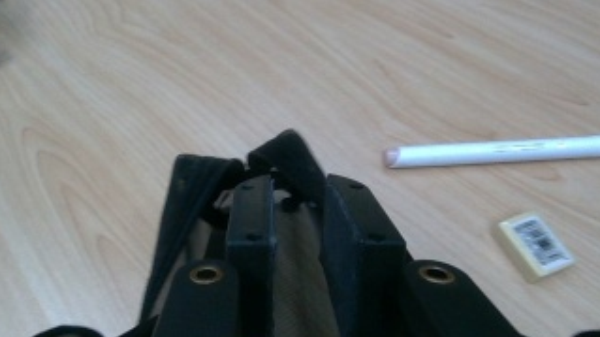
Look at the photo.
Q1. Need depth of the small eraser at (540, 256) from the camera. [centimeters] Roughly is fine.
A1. 20 centimeters

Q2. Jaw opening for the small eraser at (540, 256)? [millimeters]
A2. 24 millimeters

